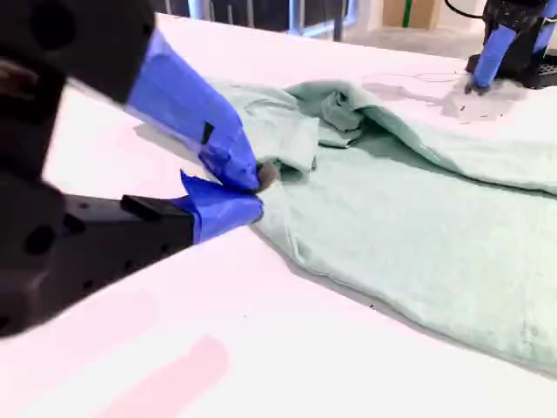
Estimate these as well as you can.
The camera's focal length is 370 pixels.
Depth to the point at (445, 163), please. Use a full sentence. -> The distance between the lens and the point at (445, 163) is 24.7 centimetres.
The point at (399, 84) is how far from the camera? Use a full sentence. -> From where the picture was taken, the point at (399, 84) is about 42.6 centimetres away.
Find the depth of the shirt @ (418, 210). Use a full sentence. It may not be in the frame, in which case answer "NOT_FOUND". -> Looking through the camera, the shirt @ (418, 210) is about 21.1 centimetres away.
